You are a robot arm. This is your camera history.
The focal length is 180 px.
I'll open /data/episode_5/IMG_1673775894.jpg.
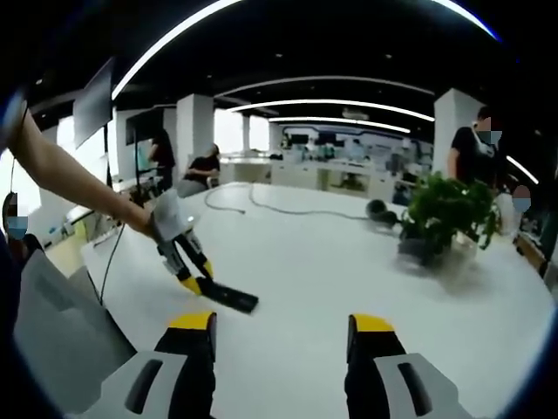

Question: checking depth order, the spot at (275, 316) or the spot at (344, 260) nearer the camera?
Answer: The spot at (275, 316).

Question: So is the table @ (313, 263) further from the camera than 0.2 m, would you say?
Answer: Yes.

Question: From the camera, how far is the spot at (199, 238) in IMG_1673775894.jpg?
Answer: About 0.556 m.

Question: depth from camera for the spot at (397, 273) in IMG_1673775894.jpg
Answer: About 0.406 m.

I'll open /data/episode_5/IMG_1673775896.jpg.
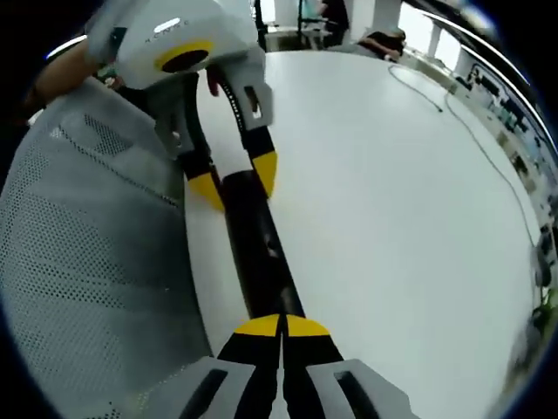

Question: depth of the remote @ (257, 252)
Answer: About 0.157 m.

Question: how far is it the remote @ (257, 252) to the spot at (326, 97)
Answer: About 0.313 m.

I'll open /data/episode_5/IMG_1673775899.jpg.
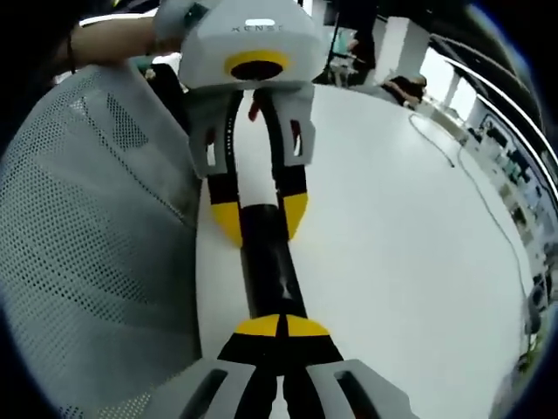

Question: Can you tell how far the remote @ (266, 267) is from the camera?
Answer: About 0.159 m.

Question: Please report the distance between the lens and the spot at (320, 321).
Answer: About 0.151 m.

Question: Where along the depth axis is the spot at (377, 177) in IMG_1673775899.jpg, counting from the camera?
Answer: About 0.263 m.

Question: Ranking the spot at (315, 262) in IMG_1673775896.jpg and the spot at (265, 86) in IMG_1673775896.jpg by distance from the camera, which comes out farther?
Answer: The spot at (315, 262) in IMG_1673775896.jpg.

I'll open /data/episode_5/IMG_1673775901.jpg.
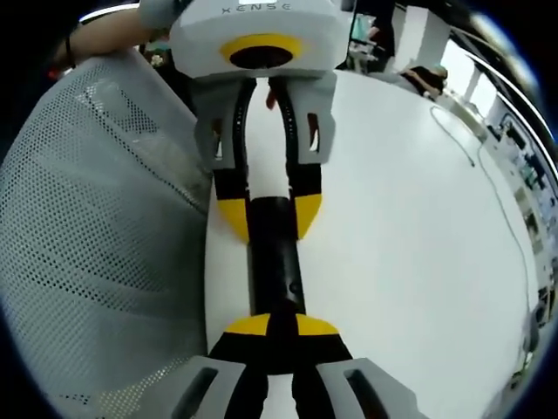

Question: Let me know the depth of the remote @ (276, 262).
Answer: About 0.160 m.

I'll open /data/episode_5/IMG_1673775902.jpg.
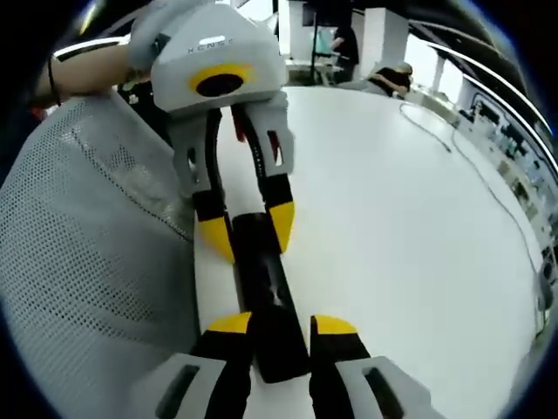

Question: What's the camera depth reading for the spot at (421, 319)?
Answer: About 0.138 m.

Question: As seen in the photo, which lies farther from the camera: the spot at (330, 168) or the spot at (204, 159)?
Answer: The spot at (330, 168).

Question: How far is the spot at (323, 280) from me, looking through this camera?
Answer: About 0.173 m.

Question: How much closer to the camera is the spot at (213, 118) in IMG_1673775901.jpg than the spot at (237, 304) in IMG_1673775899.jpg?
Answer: 0.053 m.

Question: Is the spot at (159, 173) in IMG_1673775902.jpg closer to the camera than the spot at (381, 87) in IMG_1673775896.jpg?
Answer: Yes.

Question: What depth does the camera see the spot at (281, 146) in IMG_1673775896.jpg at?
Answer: About 0.229 m.

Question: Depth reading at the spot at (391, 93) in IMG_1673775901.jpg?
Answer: About 0.409 m.

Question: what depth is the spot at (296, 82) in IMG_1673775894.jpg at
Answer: About 2.155 m.

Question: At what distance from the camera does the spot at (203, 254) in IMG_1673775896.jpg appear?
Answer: About 0.177 m.

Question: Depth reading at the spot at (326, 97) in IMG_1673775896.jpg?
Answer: About 0.283 m.

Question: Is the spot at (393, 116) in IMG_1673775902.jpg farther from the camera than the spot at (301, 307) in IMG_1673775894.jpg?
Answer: Yes.

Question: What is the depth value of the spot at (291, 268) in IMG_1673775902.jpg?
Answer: About 0.182 m.

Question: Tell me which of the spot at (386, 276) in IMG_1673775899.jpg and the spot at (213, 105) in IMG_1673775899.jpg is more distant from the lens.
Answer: The spot at (386, 276) in IMG_1673775899.jpg.

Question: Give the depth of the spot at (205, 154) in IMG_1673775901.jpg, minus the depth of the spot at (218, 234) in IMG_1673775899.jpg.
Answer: -0.074 m.

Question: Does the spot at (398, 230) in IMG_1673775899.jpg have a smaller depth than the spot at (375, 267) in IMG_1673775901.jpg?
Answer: No.

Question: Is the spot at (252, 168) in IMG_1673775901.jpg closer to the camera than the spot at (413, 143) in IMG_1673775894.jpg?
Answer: Yes.

